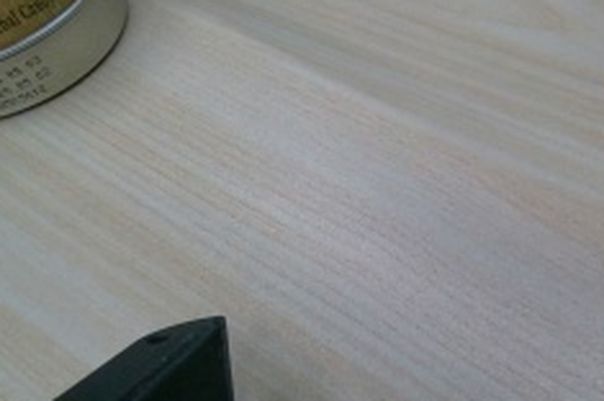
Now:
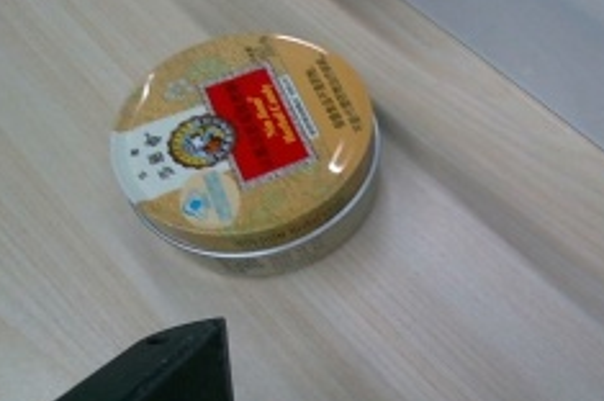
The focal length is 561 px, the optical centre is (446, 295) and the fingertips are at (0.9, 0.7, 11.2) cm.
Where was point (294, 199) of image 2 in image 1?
out of view
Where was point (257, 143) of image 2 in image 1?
out of view
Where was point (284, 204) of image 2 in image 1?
out of view
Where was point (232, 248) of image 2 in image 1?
out of view
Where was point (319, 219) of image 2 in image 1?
[20, 21]
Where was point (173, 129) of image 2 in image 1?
out of view
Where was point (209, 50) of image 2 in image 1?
out of view
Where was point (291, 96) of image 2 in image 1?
out of view
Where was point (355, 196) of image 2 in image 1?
[74, 2]
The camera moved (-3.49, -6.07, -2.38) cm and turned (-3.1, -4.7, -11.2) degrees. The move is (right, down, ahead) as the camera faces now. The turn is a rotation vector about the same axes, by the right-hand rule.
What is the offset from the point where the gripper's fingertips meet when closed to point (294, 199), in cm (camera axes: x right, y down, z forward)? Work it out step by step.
In image 1: out of view, so can't triangulate
Depth ≈ 14.2 cm
Right of the camera = (x - centre x) · depth / focal length = (294 - 446) · 14.2 / 561 = -3.8 cm
Down from the camera = (y - centre y) · depth / focal length = (199 - 295) · 14.2 / 561 = -2.4 cm
Offset = (right, down, depth) - fingertips = (-3.8, -2.4, 14.2) - (0.9, 0.7, 11.2) = (-4.7, -3.1, 3.0) cm
If I closed now, would that point be between the fingertips? no
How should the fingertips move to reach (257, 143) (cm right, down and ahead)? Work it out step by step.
In image 1: out of view, so can't triangulate
Depth ≈ 14.9 cm
Right of the camera = (x - centre x) · depth / focal length = (257 - 446) · 14.9 / 561 = -5.0 cm
Down from the camera = (y - centre y) · depth / focal length = (143 - 295) · 14.9 / 561 = -4.0 cm
Offset = (right, down, depth) - fingertips = (-5.0, -4.0, 14.9) - (0.9, 0.7, 11.2) = (-5.9, -4.7, 3.7) cm
If I closed now, would that point be between the fingertips? no
